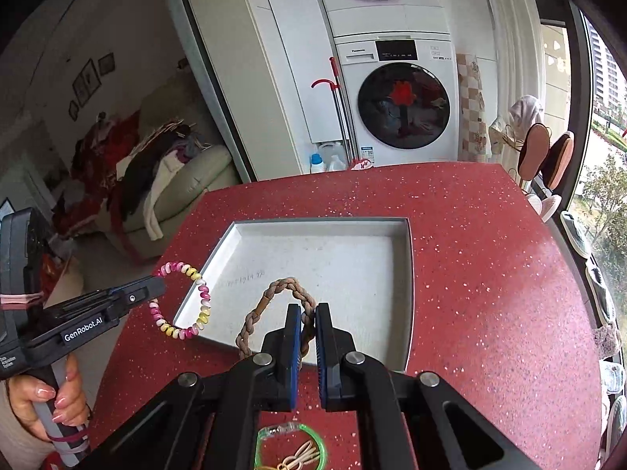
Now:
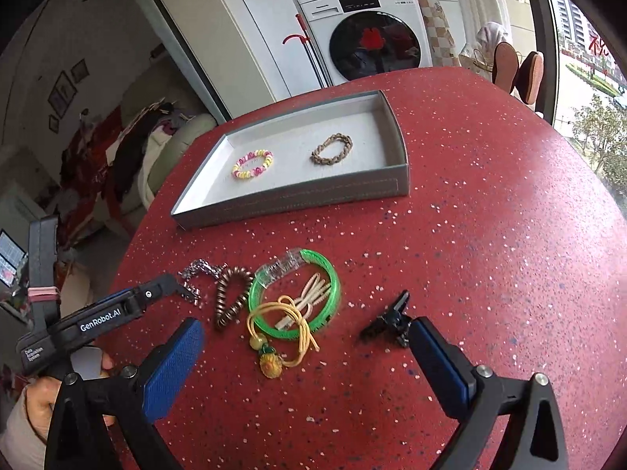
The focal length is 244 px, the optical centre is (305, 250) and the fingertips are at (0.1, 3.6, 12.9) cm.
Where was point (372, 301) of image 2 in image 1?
out of view
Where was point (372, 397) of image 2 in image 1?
out of view
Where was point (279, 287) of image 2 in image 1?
[277, 442]
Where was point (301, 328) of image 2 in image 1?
out of view
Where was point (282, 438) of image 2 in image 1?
out of view
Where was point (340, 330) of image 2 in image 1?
out of view
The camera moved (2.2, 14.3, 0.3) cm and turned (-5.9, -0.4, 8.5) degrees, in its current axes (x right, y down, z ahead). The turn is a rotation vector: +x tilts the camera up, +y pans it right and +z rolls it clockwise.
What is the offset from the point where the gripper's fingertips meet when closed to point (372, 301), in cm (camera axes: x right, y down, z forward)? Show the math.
Same point in image 1: out of view, so can't triangulate
Depth by eye ≈ 16.8 cm
Right of the camera ≈ 4.8 cm
Down from the camera ≈ 3.7 cm
From the fingertips = (right, down, depth) − fingertips = (4.8, 3.7, 16.8) − (0.1, 3.6, 12.9) = (4.7, 0.1, 3.9) cm
If I closed now, would that point be between the fingertips? no
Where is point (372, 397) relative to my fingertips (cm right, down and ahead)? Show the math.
Same point in image 1: out of view, so can't triangulate
Depth by eye ≈ 12.9 cm
Right of the camera ≈ 4.3 cm
Down from the camera ≈ 9.3 cm
From the fingertips = (right, down, depth) − fingertips = (4.3, 9.3, 12.9) − (0.1, 3.6, 12.9) = (4.2, 5.7, 0.0) cm
If I closed now, would that point be between the fingertips? no
